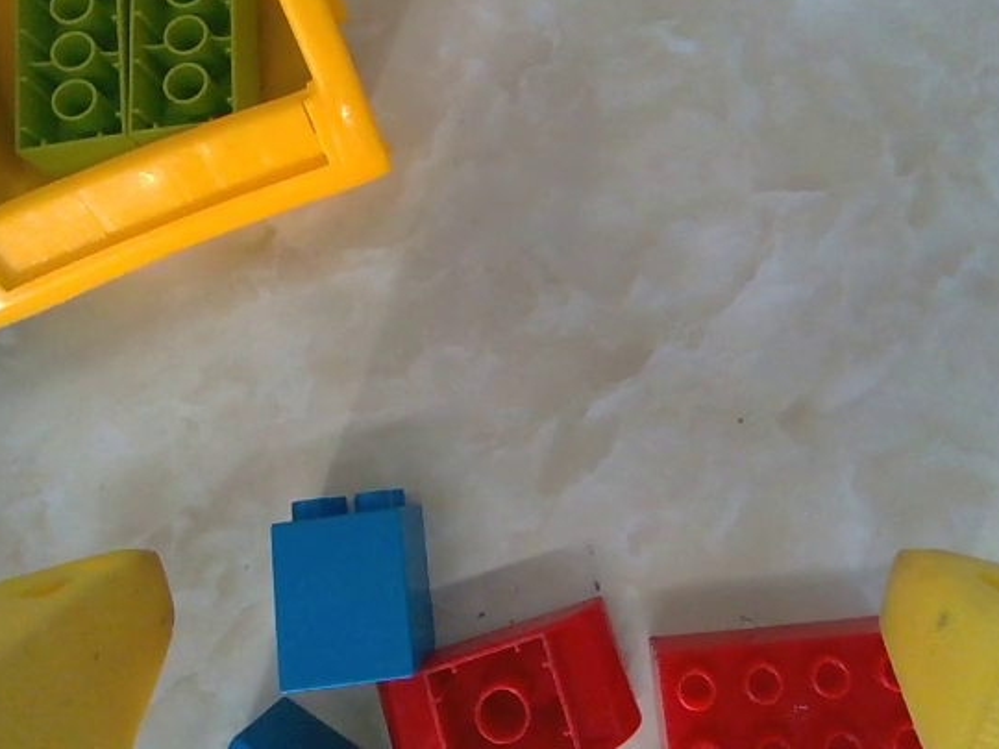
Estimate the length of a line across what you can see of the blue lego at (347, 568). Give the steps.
True size ≈ 4.7 cm
Endpoints: (341, 497), (359, 683)
Size in the image = √((359 − 341)² + (683 − 497)²) = 187 px
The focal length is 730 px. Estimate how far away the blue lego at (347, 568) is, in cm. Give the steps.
Distance = focal length × true size ÷ size in the image = 730 × 4.7 ÷ 187 = 18.3 cm
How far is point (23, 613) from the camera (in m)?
0.072
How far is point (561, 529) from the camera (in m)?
0.203
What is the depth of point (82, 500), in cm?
21.0
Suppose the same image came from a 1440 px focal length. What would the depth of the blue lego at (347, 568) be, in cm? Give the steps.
Distance = focal length × true size ÷ size in the image = 1440 × 4.7 ÷ 187 = 36.2 cm
